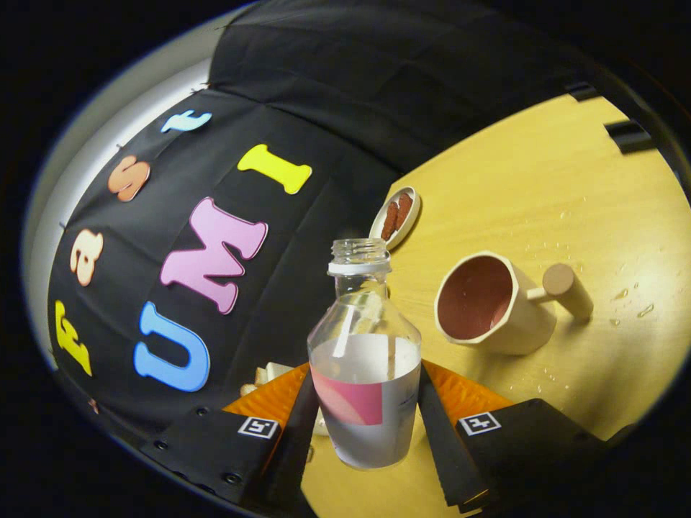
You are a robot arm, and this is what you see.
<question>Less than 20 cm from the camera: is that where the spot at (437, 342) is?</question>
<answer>No.</answer>
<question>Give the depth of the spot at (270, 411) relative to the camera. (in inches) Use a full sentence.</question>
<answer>In camera coordinates, the spot at (270, 411) has a depth of 3.3 in.</answer>
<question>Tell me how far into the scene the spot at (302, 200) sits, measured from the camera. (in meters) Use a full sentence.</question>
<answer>The spot at (302, 200) lies at roughly 0.822 m from the camera.</answer>
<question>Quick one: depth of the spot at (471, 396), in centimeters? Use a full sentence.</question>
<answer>Seen from the camera, the spot at (471, 396) lies at a depth of 8.3 cm.</answer>
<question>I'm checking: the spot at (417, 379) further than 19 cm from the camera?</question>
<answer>No.</answer>
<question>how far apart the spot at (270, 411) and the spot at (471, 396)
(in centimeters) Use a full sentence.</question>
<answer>The spot at (270, 411) and the spot at (471, 396) are 9.7 cm apart.</answer>
